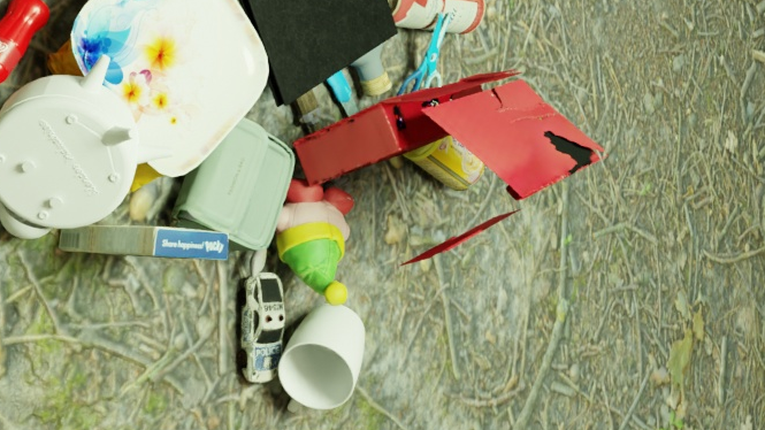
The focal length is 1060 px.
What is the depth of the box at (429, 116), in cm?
110.1
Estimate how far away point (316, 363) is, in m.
1.084
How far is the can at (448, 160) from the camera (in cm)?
131.1
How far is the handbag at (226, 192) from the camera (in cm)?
107.4
